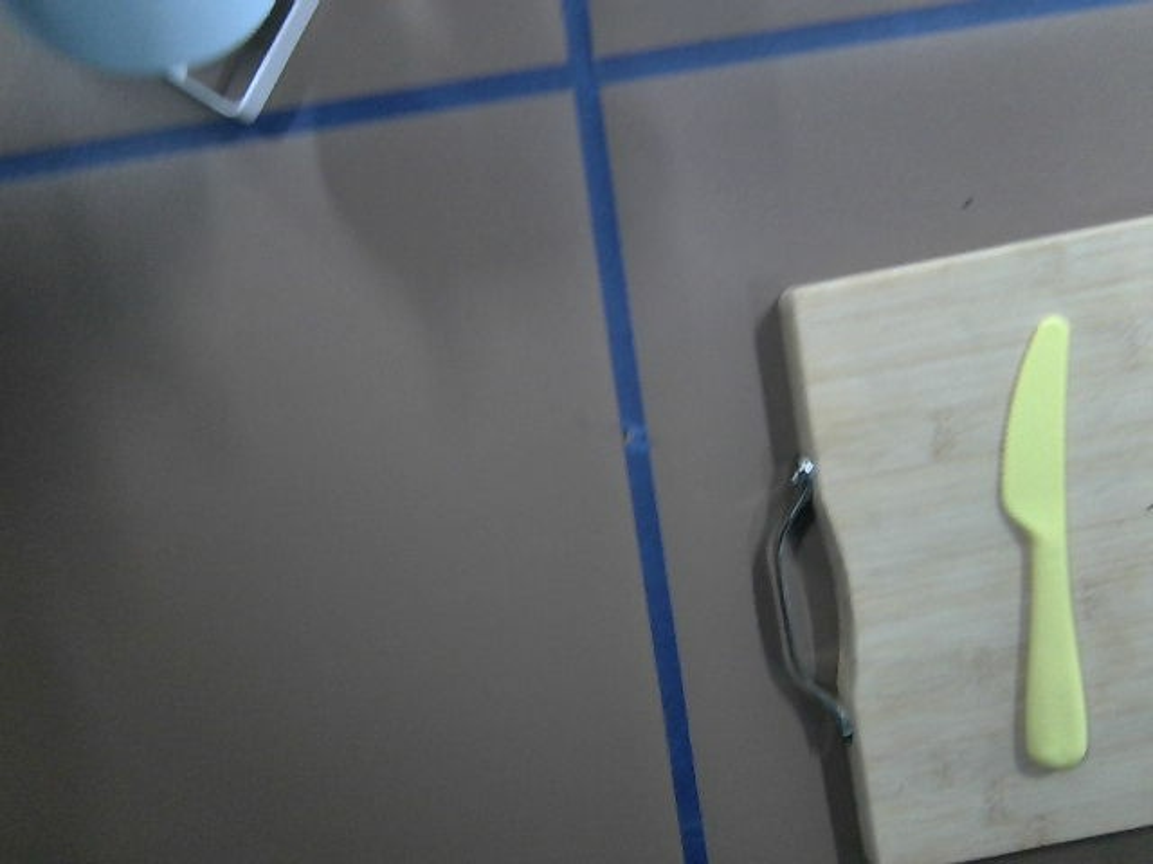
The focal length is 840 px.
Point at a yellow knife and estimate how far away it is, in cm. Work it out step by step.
Position in the image: (1031, 459)
Opposite edges: (1032, 336), (1052, 768)
Size in pixels = sqrt((1052 - 1032)**2 + (768 - 336)**2) = 432 px
Physical size ~ 16.6 cm
Depth = focal length * physical size / size in pixels = 840 * 16.6 / 432 = 32.3 cm
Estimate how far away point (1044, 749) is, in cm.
31.9
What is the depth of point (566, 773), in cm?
33.4
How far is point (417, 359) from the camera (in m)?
0.314
